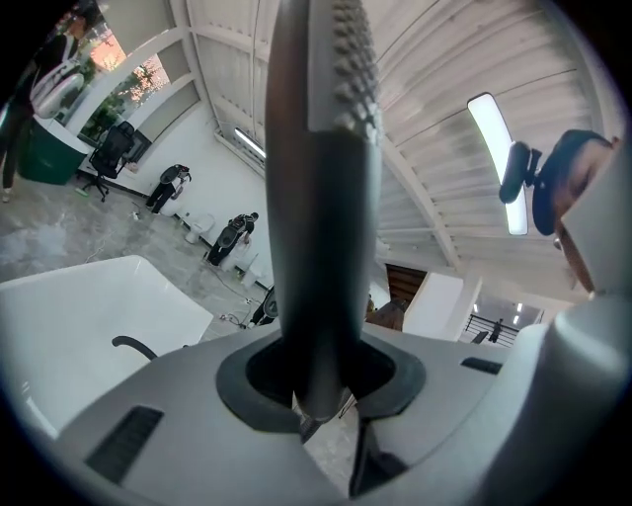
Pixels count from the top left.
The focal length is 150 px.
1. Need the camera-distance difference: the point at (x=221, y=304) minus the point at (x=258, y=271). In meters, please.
-1.66
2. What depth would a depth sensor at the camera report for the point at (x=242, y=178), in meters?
3.62
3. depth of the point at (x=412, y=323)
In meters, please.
2.19
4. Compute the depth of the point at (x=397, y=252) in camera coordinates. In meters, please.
3.15
